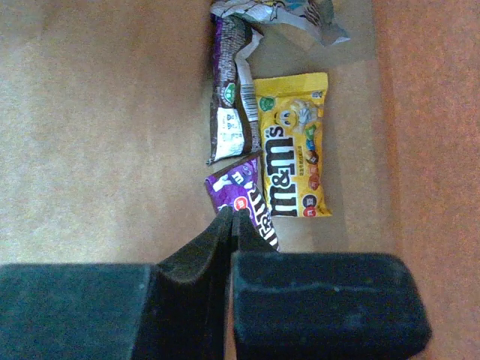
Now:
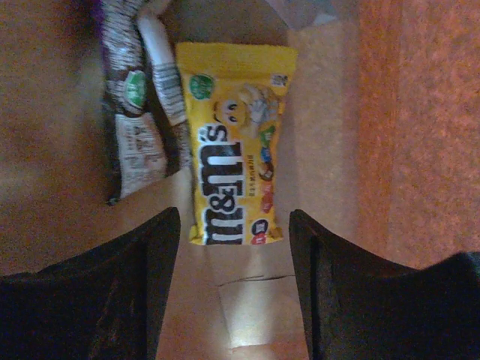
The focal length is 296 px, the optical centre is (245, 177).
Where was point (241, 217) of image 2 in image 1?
[294, 191]
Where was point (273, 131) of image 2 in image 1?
[314, 129]
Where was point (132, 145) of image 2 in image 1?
[225, 126]
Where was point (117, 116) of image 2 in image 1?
[219, 108]
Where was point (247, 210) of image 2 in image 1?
[299, 186]
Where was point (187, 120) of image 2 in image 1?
[258, 121]
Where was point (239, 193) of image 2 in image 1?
[292, 172]
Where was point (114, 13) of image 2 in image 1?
[225, 52]
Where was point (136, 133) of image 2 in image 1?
[228, 118]
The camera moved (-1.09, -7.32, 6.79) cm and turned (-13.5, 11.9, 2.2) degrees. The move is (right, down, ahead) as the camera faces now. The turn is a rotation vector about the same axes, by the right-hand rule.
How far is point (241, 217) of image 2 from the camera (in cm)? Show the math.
In image 1: (294, 191)
Lens distortion: small
With the camera's turn undone = (294, 191) rotated by (13.5, -11.9, -2.2) degrees = (231, 120)
Parallax in y = 120 - 217 = -97 px
Pixels from centre = 120 - 177 = -57 px
Depth = (focal length * move down - pixels from centre * move ahead) / parallax = (296 * (-7.32) - (-57) * 6.79) / (-97) = (-2166.72 - (-387.03)) / (-97) = -1779.69 / (-97) = 18.3 cm
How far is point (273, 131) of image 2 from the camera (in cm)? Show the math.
In image 1: (314, 129)
Lens distortion: small
With the camera's turn undone = (314, 129) rotated by (13.5, -11.9, -2.2) degrees = (250, 54)
Parallax in y = 54 - 131 = -77 px
Pixels from centre = 54 - 177 = -123 px
Depth = (focal length * move down - pixels from centre * move ahead) / parallax = (296 * (-7.32) - (-123) * 6.79) / (-77) = (-2166.72 - (-835.17)) / (-77) = -1331.55 / (-77) = 17.3 cm
